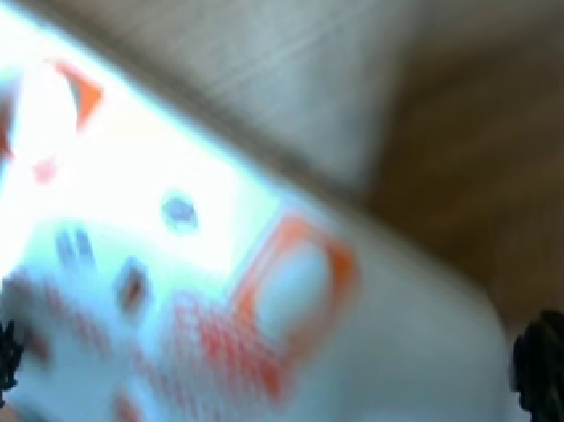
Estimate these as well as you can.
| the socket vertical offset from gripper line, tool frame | Up 2.0cm. |
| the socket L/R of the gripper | Left. |
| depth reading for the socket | 9.1cm. |
